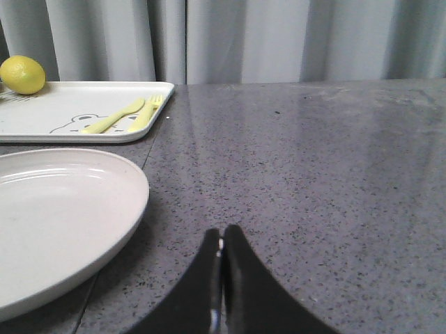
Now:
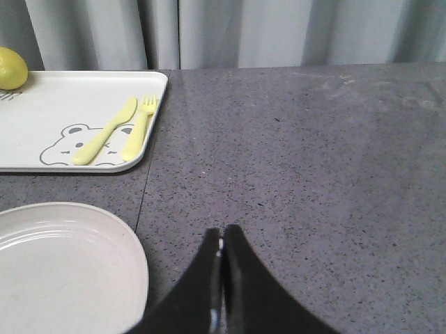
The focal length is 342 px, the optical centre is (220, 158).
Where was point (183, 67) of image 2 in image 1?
[189, 83]
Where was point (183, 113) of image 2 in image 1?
[188, 108]
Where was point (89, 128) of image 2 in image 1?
[98, 116]
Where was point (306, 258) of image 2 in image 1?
[307, 196]
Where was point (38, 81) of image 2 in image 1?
[53, 89]
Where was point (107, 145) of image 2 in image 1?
[114, 126]
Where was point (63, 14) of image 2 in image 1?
[82, 34]
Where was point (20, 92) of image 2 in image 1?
[36, 96]
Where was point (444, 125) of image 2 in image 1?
[438, 115]
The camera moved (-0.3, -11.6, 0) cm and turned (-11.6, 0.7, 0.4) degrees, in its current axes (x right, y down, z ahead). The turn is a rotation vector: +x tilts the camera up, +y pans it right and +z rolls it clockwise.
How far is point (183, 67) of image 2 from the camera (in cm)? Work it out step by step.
In image 1: (189, 83)
Lens distortion: small
Without the rotation = (189, 83) rotated by (11.6, -0.7, -0.4) degrees = (182, 6)
Parallax in y = 6 - 67 = -61 px
Pixels from centre = 6 - 158 = -152 px
Depth = (focal length * move down - pixels from centre * move ahead) / parallax = (342 * (-11.6) - (-152) * 0) / (-61) = (-3967.2 - 0) / (-61) = -3967.2 / (-61) = 65.0 cm
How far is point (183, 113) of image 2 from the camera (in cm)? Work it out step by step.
In image 1: (188, 108)
Lens distortion: small
Without the rotation = (188, 108) rotated by (11.6, -0.7, -0.4) degrees = (181, 34)
Parallax in y = 34 - 113 = -79 px
Pixels from centre = 34 - 158 = -124 px
Depth = (focal length * move down - pixels from centre * move ahead) / parallax = (342 * (-11.6) - (-124) * 0) / (-79) = (-3967.2 - 0) / (-79) = -3967.2 / (-79) = 50.2 cm
